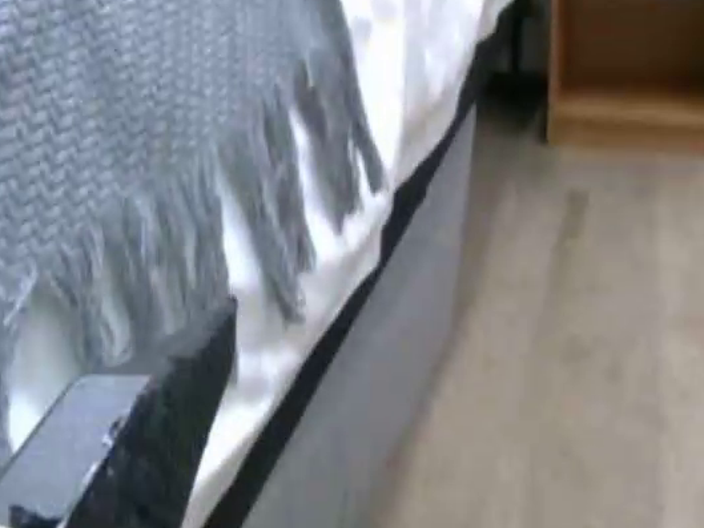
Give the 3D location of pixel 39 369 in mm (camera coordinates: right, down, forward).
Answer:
(-121, 31, 266)

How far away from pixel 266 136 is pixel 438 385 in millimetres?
595

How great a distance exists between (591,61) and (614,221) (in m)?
0.561

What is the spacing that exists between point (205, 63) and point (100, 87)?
2.95 inches

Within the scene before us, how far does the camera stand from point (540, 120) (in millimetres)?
1683

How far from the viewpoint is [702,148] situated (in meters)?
1.422

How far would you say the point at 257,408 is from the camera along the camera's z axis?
0.393 meters

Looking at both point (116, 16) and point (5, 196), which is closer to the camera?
point (5, 196)

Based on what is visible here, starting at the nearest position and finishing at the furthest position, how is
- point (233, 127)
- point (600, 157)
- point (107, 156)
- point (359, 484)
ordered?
point (107, 156) < point (233, 127) < point (359, 484) < point (600, 157)

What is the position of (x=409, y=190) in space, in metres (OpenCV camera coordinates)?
(0.070, -0.065, 0.777)

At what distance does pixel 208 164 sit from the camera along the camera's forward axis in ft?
1.192

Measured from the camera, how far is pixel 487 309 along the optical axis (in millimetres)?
1079

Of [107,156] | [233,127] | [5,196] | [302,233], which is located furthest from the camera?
[302,233]

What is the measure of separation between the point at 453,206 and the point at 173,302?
2.243 feet

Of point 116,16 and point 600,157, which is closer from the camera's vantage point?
point 116,16

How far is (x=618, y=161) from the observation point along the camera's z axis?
1.447m

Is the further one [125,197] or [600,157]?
[600,157]

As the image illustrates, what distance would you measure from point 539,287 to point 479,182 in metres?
0.374

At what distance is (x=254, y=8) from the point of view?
0.421m

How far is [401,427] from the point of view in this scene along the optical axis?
2.777ft

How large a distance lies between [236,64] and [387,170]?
0.693 feet

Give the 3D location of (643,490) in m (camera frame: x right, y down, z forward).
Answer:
(0.359, 0.208, 0.746)

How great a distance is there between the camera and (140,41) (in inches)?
13.16
